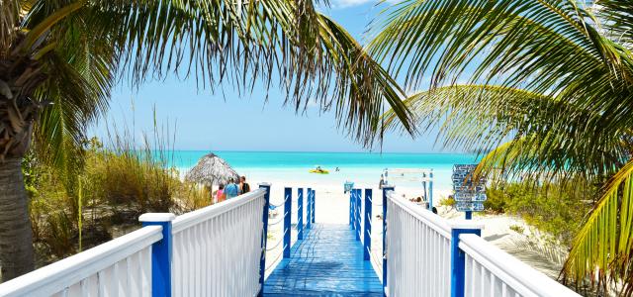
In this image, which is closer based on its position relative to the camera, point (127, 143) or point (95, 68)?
point (95, 68)

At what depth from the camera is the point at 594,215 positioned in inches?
117

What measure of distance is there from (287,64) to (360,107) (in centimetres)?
78

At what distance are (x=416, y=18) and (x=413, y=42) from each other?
15cm

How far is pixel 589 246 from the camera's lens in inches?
117

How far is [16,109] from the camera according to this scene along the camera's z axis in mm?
4805

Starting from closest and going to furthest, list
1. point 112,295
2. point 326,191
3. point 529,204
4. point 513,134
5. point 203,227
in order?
point 112,295 < point 203,227 < point 513,134 < point 529,204 < point 326,191

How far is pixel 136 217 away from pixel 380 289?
200 inches

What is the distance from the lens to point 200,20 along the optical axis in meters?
4.31

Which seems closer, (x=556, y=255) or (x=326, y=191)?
(x=556, y=255)

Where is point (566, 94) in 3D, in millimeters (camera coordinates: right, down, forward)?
(2010, -434, 4008)

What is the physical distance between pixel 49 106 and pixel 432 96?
191 inches

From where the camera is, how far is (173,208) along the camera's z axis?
912cm

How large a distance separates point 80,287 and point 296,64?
2606 millimetres

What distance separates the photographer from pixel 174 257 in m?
2.46

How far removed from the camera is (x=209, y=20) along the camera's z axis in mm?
4020

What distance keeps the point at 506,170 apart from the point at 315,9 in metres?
3.76

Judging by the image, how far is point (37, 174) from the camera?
9242 millimetres

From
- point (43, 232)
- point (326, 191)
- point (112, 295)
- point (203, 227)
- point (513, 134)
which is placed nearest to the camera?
point (112, 295)

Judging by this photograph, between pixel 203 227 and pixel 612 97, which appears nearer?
pixel 203 227

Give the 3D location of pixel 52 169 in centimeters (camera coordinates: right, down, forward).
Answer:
(-391, 32, 738)

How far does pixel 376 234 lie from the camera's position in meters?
12.1

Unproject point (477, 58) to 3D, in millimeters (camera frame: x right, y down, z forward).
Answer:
(1124, -626, 3484)
